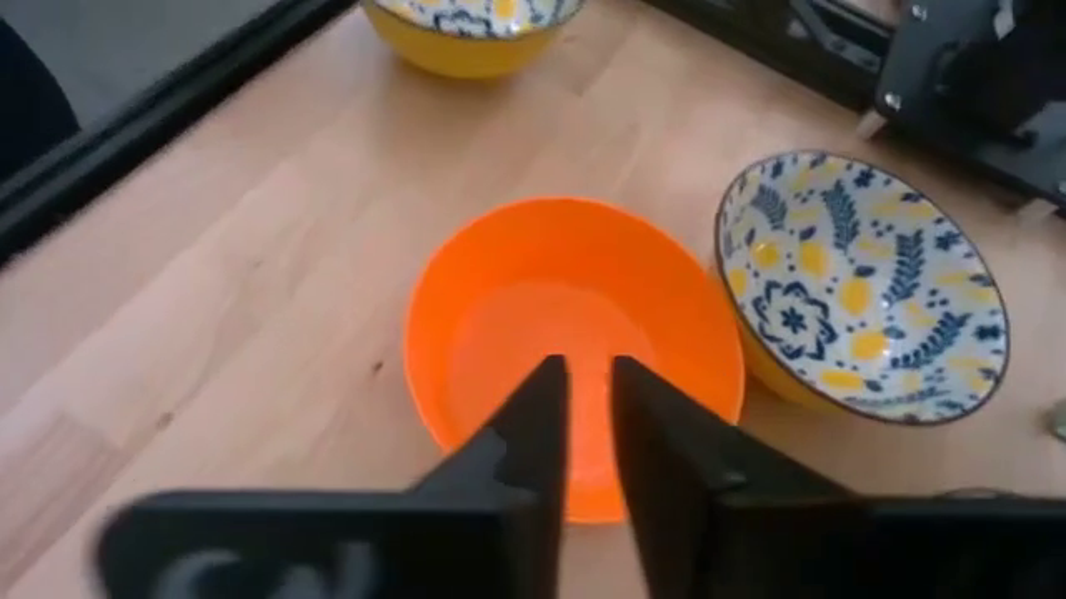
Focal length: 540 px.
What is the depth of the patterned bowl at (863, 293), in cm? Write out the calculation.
Actual size ≈ 10.7 cm
Edges: (836, 405), (887, 175)
Size in the image = √((887 - 836)² + (405 - 175)²) = 236 px
Depth = focal length · actual size / size in the image = 540 · 10.7 / 236 = 24.5 cm
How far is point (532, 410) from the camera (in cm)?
7.9
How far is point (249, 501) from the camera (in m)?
0.035
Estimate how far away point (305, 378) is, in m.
0.211
